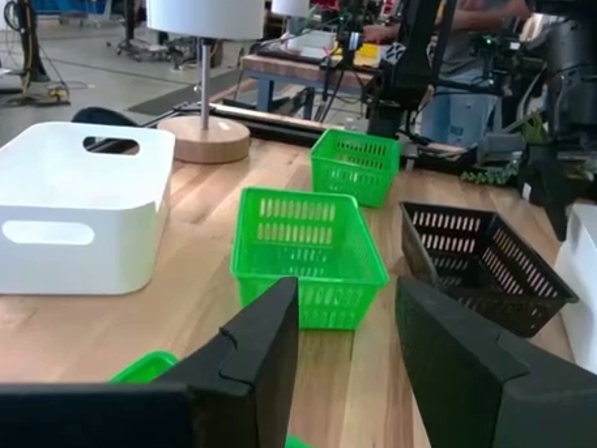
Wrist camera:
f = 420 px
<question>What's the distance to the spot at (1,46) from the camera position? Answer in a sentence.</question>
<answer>Measured from the camera, the spot at (1,46) is 4.190 metres away.</answer>
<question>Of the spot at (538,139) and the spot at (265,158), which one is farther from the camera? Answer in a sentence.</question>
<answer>In this photo, of the spot at (265,158) and the spot at (538,139), the more distant one is the spot at (265,158).</answer>
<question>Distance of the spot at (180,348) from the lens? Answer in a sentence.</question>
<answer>The picture puts the spot at (180,348) at a depth of 0.308 metres.</answer>
